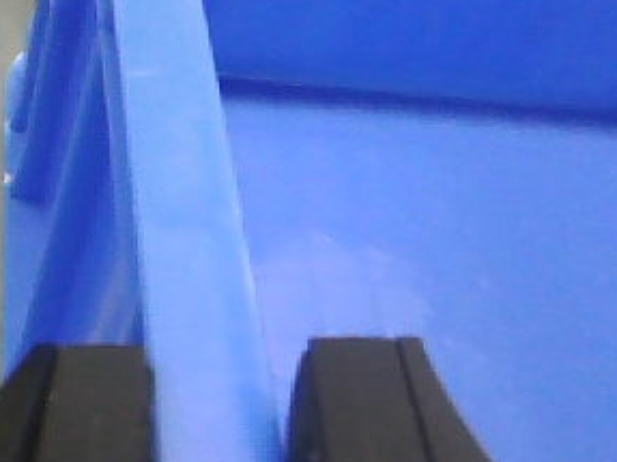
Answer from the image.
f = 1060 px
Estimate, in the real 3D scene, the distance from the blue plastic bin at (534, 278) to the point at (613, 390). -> 4.5cm
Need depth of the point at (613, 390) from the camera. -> 37.8cm
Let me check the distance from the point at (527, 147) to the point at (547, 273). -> 5.8cm
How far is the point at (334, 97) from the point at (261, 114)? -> 3.5cm
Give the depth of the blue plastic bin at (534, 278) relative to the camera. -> 39.4cm
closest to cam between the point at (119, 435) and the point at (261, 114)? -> the point at (119, 435)
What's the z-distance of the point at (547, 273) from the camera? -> 39.6cm
